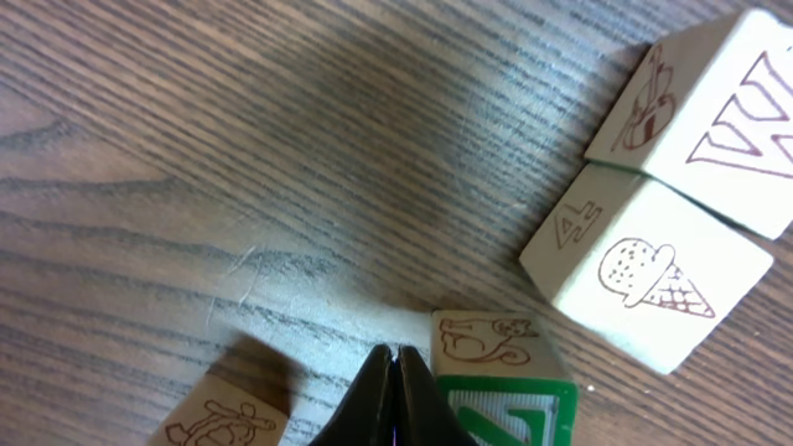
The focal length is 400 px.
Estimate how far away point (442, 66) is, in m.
0.098
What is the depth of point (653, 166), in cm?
7.1
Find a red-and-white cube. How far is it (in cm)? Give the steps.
Location: (635, 260)
Endpoints: (596, 332), (687, 199)
Apparent span = sqrt((687 - 596)^2 + (332 - 199)^2) = 161 px
True span ≈ 3.0 cm
Distance from the camera = focal length * true span / apparent span = 400 * 3.0 / 161 = 7.5 cm
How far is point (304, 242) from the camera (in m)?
0.111
